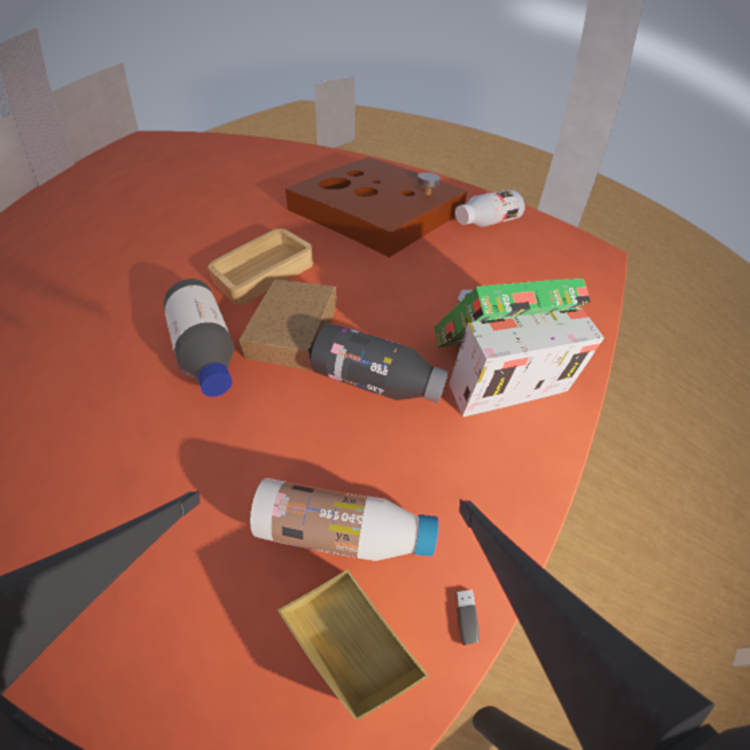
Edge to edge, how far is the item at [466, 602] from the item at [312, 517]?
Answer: Approx. 1.4 in
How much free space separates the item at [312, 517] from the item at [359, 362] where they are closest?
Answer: Approx. 3.6 in
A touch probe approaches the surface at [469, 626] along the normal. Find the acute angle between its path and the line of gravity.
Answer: Approx. 1 degree
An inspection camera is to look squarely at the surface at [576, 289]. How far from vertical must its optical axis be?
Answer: Approx. 29 degrees
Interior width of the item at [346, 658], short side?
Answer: Approx. 2.0 in
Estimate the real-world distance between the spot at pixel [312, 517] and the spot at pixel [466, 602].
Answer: Approx. 5.1 in
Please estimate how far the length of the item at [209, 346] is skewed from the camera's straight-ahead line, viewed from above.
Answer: Approx. 34 degrees
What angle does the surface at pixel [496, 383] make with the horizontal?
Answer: Approx. 90 degrees
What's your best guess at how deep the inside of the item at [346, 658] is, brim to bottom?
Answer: Approx. 1.5 in
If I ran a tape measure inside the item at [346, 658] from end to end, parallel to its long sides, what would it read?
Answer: Approx. 3.3 in
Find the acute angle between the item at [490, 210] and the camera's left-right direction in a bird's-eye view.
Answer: Approx. 31 degrees
